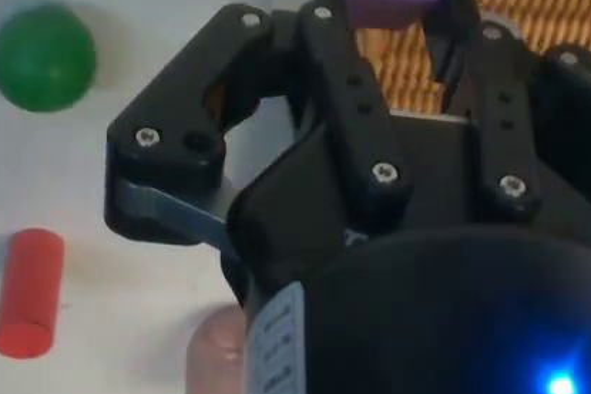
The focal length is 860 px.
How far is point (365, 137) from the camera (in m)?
0.15
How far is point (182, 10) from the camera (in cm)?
37.4
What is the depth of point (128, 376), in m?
0.55
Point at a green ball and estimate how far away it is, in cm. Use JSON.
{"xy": [44, 54], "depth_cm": 34.1}
